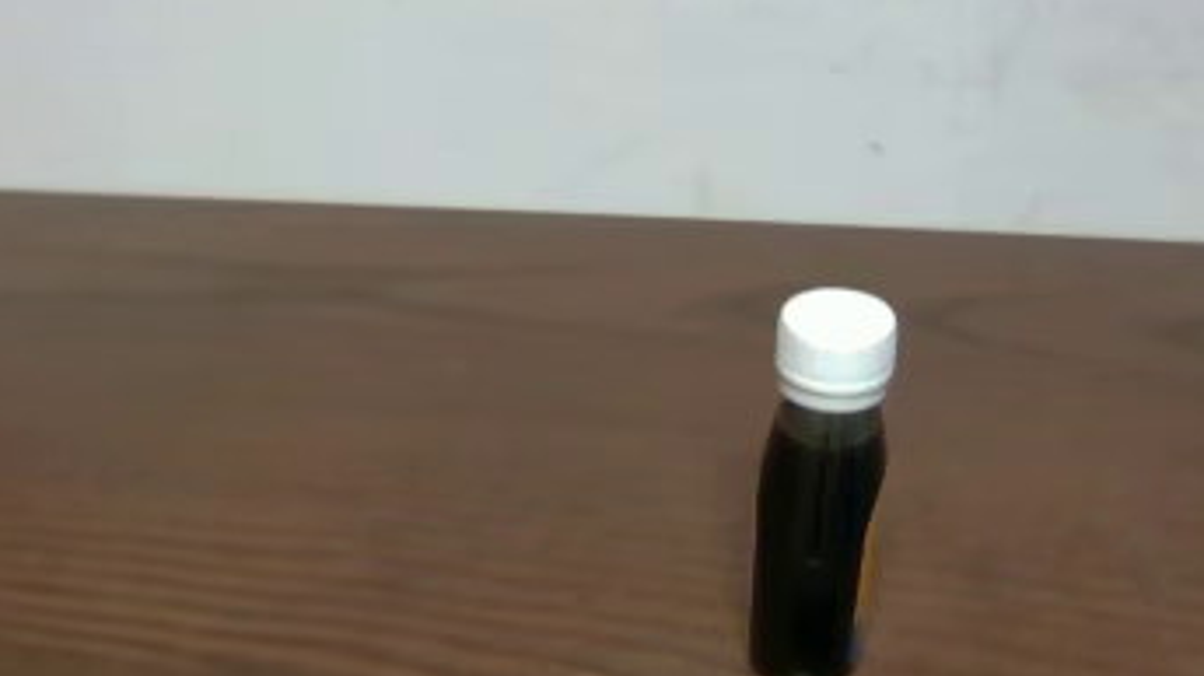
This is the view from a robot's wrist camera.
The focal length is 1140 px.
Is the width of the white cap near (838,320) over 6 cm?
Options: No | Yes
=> No
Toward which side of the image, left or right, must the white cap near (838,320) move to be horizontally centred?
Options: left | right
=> left
